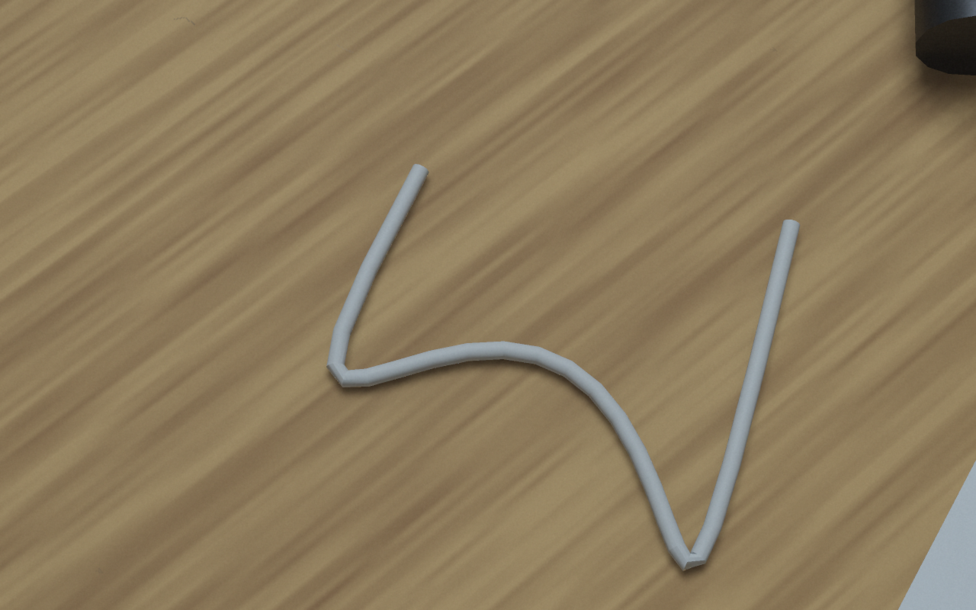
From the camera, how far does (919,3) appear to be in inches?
17.21

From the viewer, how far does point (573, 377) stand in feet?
1.357

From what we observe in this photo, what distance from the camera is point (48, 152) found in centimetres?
43.5

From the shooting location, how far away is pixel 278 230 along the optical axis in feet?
1.407

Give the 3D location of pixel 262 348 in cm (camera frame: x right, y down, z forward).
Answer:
(-4.9, 1.0, 41.8)

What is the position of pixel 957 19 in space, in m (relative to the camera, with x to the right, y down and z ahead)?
(0.104, -0.063, 0.426)

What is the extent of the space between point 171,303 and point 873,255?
15.6 cm

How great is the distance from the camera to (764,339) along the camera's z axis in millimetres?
418

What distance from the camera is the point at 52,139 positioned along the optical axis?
0.436m

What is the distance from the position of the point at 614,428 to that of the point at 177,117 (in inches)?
4.85

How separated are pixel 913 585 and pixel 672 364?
69mm

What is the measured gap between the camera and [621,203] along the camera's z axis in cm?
43.3

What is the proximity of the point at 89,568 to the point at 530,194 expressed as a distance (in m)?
0.126

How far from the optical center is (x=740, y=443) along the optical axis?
1.341 ft

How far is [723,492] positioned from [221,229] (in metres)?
0.125

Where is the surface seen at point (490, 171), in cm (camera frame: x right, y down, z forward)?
(0.1, -3.0, 43.5)

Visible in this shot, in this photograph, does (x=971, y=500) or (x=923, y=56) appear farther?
(x=923, y=56)

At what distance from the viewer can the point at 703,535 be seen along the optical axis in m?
0.401

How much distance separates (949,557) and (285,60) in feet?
0.607

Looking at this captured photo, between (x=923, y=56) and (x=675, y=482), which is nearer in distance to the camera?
(x=675, y=482)
